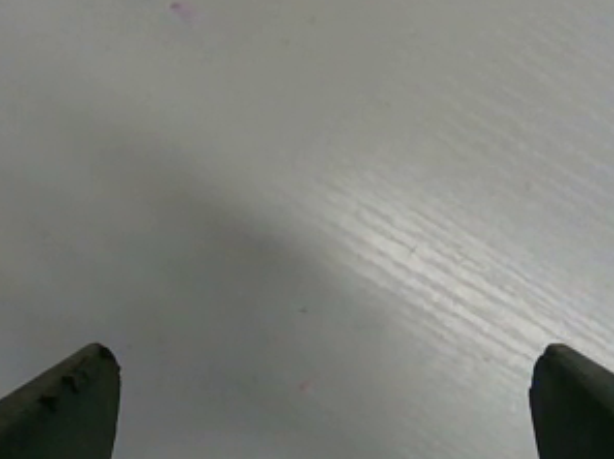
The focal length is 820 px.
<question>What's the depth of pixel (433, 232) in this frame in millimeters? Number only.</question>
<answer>263</answer>
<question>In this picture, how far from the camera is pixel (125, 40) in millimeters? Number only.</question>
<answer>266</answer>
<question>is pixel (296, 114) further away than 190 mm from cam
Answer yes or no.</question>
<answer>yes</answer>
